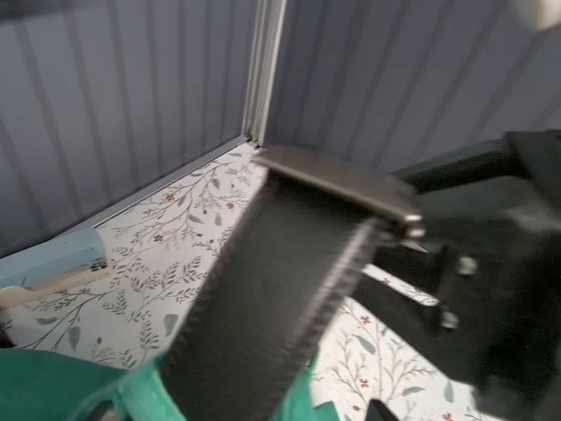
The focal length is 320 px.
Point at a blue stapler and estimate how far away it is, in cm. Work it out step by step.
Location: (62, 264)
Endpoints: (35, 245), (50, 293)
Size in the image = sqrt((50 - 35)^2 + (293 - 245)^2) = 50 px
True size: about 6.3 cm
Distance = focal length * true size / size in the image = 320 * 6.3 / 50 = 40.3 cm
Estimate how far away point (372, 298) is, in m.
0.129
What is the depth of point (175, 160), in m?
0.647
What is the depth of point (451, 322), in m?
0.111
